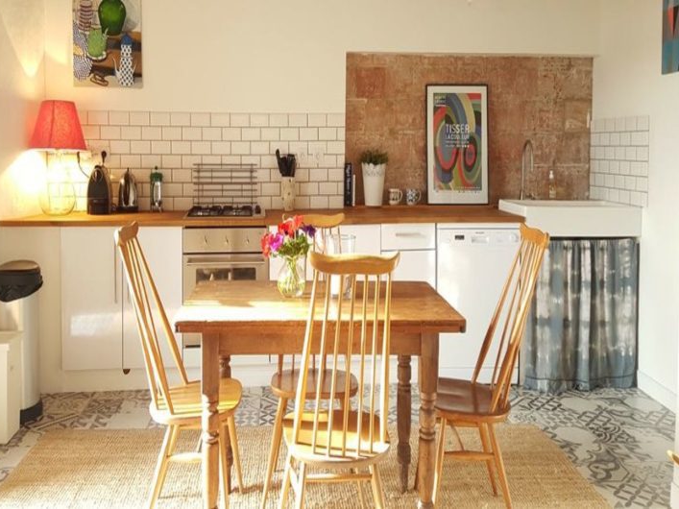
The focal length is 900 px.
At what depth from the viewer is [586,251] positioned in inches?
202

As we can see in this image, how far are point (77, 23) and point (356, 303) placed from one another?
315cm

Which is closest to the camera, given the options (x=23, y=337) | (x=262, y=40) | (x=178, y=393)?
(x=178, y=393)

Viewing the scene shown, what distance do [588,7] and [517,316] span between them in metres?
3.11

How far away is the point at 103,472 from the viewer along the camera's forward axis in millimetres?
3913

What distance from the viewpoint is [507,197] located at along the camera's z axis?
6002mm

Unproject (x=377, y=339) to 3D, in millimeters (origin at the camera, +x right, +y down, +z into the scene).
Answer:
(137, 304, 3208)

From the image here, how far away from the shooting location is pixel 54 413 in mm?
4762

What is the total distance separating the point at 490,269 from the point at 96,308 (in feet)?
7.43

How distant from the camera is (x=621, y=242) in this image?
17.0 feet

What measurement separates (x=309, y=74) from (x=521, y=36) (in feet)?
4.51

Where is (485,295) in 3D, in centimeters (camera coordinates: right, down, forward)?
(85, 24, 523)

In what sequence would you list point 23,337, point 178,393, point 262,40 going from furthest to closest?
1. point 262,40
2. point 23,337
3. point 178,393

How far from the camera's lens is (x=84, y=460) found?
159 inches

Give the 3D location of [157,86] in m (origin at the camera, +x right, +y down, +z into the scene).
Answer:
(-1.13, -1.04, 5.55)

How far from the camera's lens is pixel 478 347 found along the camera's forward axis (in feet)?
17.3

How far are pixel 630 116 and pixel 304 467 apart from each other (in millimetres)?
3397

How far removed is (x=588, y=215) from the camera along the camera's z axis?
5.11 metres

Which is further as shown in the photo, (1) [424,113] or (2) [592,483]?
(1) [424,113]

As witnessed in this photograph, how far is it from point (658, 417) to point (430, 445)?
207 cm

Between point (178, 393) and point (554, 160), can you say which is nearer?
point (178, 393)

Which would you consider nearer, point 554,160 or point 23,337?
point 23,337

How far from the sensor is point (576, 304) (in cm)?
517
